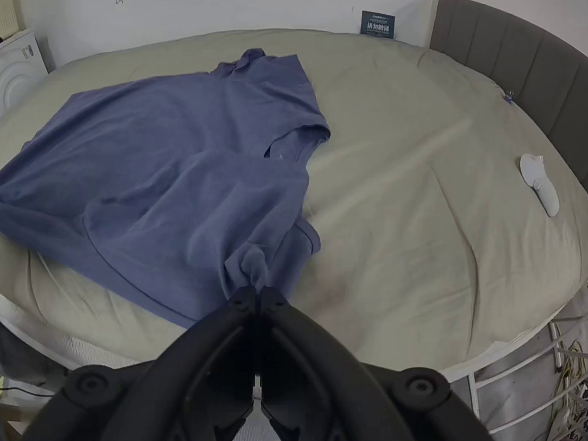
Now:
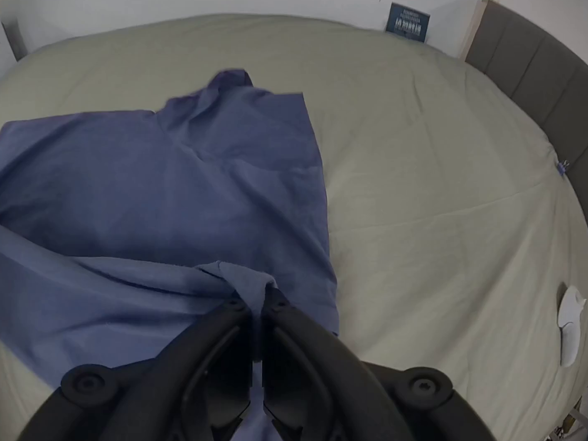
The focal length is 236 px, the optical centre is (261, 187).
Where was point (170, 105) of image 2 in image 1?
[221, 66]
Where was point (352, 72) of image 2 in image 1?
[329, 54]
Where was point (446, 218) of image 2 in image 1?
[392, 105]
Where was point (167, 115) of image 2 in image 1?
[219, 71]
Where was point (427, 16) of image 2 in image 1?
[392, 17]
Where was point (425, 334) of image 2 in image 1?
[387, 143]
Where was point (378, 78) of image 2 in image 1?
[347, 56]
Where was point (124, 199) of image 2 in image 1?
[202, 101]
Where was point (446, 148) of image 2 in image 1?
[393, 82]
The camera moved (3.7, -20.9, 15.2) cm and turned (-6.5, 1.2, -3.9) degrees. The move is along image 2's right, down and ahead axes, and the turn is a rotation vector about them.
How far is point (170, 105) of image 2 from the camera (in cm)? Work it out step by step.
In image 1: (221, 66)
Lens distortion: too large to triangulate
Estimated depth ≈ 26.9 cm
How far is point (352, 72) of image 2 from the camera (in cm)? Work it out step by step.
In image 1: (329, 54)
Lens distortion: too large to triangulate
Estimated depth ≈ 38.5 cm
